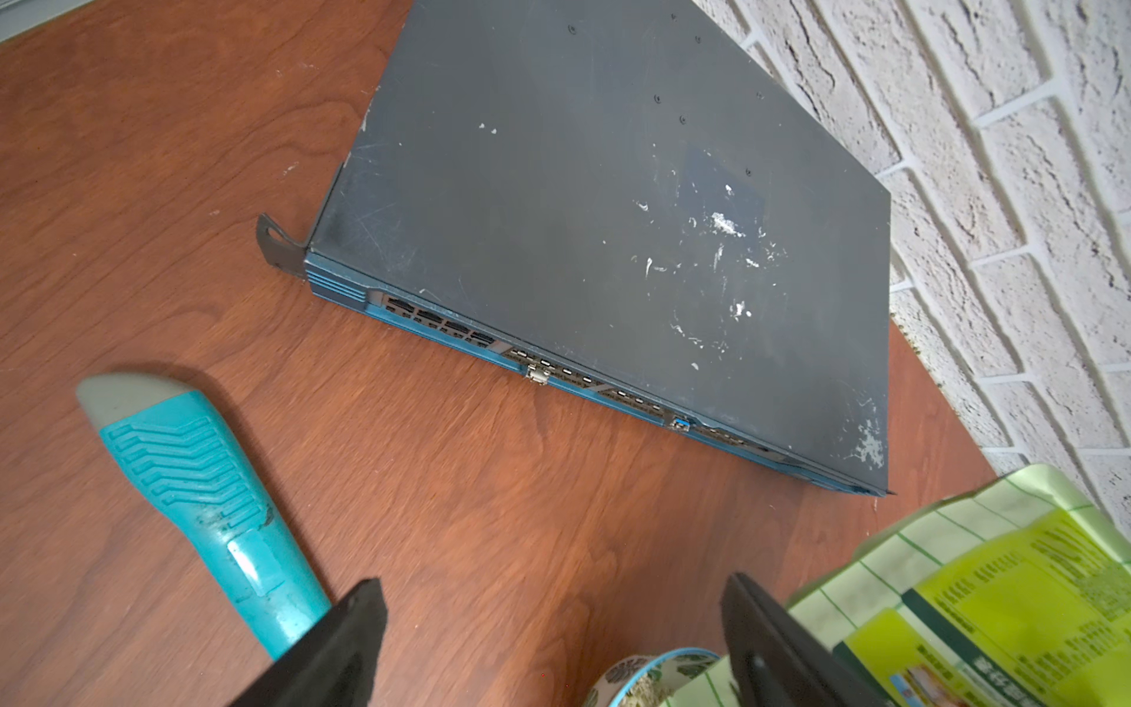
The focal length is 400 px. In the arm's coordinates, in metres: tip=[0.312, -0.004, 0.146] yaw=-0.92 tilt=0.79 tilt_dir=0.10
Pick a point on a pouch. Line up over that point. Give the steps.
Pouch: pixel (979, 600)
Where the gripper would land: (440, 508)
Offset right in the image ~ 0.175 m
Offset up in the image ~ -0.025 m
Image right, in the arm's axes = (cos(yaw), sin(yaw)) = (cos(-0.92), sin(-0.92)) = (0.606, -0.796)
Image up, in the arm's axes = (-sin(yaw), cos(yaw)) = (0.796, 0.606)
Move = offset right * image right + offset up * image up = 0.175 * (0.606, -0.796) + (-0.025) * (0.796, 0.606) = (0.086, -0.154) m
New position = tip + move = (0.312, -0.004) + (0.086, -0.154) = (0.398, -0.158) m
Length of the move = sqrt(0.086**2 + (-0.154)**2) = 0.176 m
Lined up to begin with (within 0.02 m)? 0.176 >= 0.02, so no
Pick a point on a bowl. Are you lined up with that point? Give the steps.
Bowl: pixel (655, 663)
Where the gripper would land: (440, 508)
Offset right in the image ~ 0.099 m
Offset up in the image ~ -0.071 m
Image right, in the arm's axes = (cos(yaw), sin(yaw)) = (cos(-0.92), sin(-0.92)) = (0.606, -0.796)
Image up, in the arm's axes = (-sin(yaw), cos(yaw)) = (0.796, 0.606)
Move = offset right * image right + offset up * image up = 0.099 * (0.606, -0.796) + (-0.071) * (0.796, 0.606) = (0.003, -0.122) m
New position = tip + move = (0.312, -0.004) + (0.003, -0.122) = (0.315, -0.126) m
Length of the move = sqrt(0.003**2 + (-0.122)**2) = 0.122 m
Lined up (within 0.02 m)? 0.122 >= 0.02, so no
